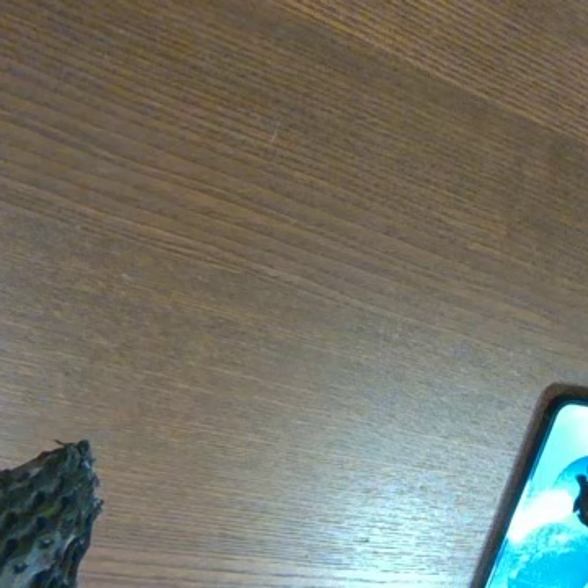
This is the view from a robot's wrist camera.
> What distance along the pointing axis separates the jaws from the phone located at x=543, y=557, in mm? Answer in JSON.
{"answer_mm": 134}
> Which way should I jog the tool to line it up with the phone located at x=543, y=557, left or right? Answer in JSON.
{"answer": "right"}
